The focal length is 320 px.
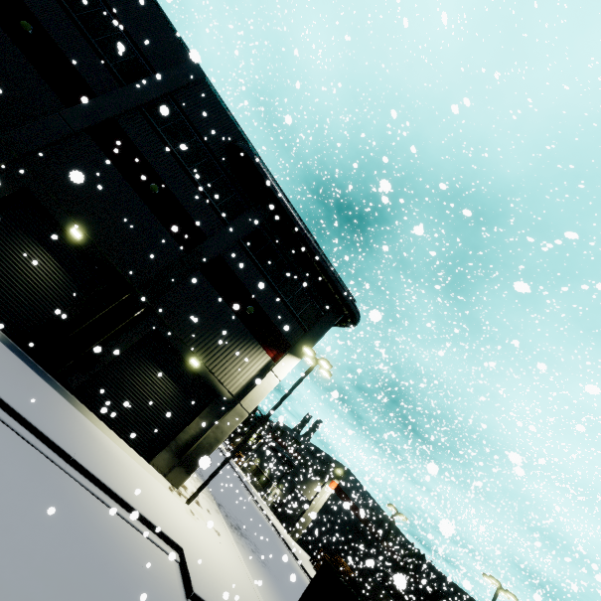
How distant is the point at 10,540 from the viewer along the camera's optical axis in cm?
606

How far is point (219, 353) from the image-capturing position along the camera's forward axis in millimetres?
17555

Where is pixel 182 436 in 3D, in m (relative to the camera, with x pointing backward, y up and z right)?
(-16.53, -6.99, -6.08)

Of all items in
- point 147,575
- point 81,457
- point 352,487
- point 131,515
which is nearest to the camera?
point 131,515

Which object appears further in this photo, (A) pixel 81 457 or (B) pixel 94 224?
(B) pixel 94 224

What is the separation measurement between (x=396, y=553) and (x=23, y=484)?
56.8 meters

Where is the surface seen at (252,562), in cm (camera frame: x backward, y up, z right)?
(-1830, -1495, -272)

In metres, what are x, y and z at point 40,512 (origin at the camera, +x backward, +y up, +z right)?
(-7.31, -4.76, -5.85)

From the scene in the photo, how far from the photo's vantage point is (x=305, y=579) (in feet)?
90.8

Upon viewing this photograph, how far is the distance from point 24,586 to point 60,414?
717cm

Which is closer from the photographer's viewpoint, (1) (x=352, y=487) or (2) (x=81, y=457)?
(2) (x=81, y=457)

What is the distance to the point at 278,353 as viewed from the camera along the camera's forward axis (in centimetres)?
1926

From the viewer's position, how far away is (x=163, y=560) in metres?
10.1

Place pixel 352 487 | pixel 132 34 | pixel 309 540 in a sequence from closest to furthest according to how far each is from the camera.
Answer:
pixel 132 34 → pixel 309 540 → pixel 352 487

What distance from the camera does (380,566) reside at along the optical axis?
46869 mm

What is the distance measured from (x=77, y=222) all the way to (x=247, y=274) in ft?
27.3

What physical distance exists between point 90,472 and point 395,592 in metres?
46.5

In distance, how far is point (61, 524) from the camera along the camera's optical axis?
7570 millimetres

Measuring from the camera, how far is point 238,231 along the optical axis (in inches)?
712

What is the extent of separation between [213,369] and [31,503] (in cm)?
1020

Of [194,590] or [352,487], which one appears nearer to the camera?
[194,590]

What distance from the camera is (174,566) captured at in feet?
34.2

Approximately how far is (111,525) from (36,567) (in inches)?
140
